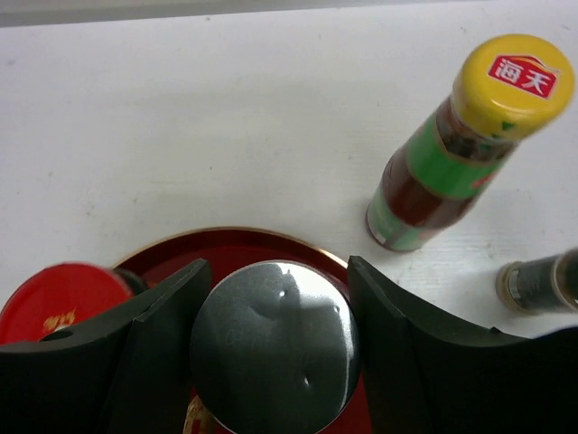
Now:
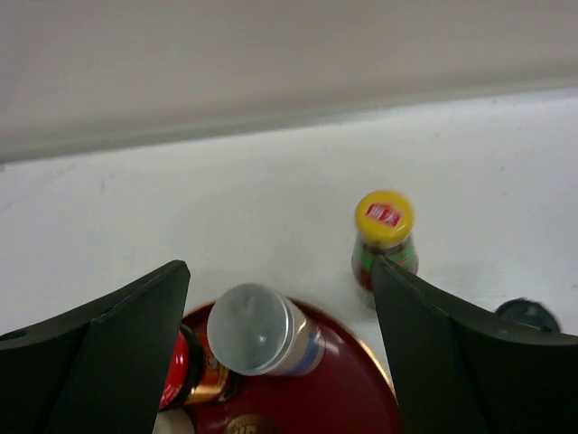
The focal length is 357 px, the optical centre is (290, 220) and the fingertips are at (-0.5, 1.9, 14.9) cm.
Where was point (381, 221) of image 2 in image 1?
[519, 86]
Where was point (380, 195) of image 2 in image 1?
[514, 43]
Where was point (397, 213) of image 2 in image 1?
[548, 76]
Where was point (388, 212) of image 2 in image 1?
[530, 73]
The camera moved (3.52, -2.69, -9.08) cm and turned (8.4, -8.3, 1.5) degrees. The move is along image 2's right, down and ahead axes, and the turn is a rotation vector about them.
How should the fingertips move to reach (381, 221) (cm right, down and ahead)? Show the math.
Same point in image 1: (519, 86)
Lens distortion: small
Without the rotation = (519, 86) rotated by (-8.4, 8.3, -1.5) degrees = (583, 125)
Disparity in x = 583 - 381 = 202 px
Pixels from centre = 583 - 290 = 293 px
Depth = (focal length * move right - pixels from centre * move ahead) / disparity = (357 * 3.52 - 293 * (-9.08)) / 202 = (1256.64 - (-2660.44)) / 202 = 3917.08 / 202 = 19.4 cm
Right of the camera = (x - centre x) * depth / focal length = (381 - 290) * 19.4 / 357 = 4.9 cm
Down from the camera = (y - centre y) * depth / focal length = (221 - 220) * 19.4 / 357 = 0.1 cm
Offset = (right, down, depth) - fingertips = (4.9, 0.1, 19.4) - (-0.5, 1.9, 14.9) = (5.4, -1.8, 4.5) cm
Would closing now pinch that exact spot? no
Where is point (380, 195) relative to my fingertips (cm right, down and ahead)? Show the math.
Same point in image 1: (514, 43)
Lens distortion: small
Without the rotation = (514, 43) rotated by (-8.4, 8.3, -1.5) degrees = (571, 83)
Disparity in x = 571 - 380 = 191 px
Pixels from centre = 571 - 290 = 281 px
Depth = (focal length * move right - pixels from centre * move ahead) / disparity = (357 * 3.52 - 281 * (-9.08)) / 191 = (1256.64 - (-2551.48)) / 191 = 3808.12 / 191 = 19.9 cm
Right of the camera = (x - centre x) * depth / focal length = (380 - 290) * 19.9 / 357 = 5.0 cm
Down from the camera = (y - centre y) * depth / focal length = (195 - 220) * 19.9 / 357 = -1.4 cm
Offset = (right, down, depth) - fingertips = (5.0, -1.4, 19.9) - (-0.5, 1.9, 14.9) = (5.5, -3.3, 5.0) cm
Would closing now pinch that exact spot? no
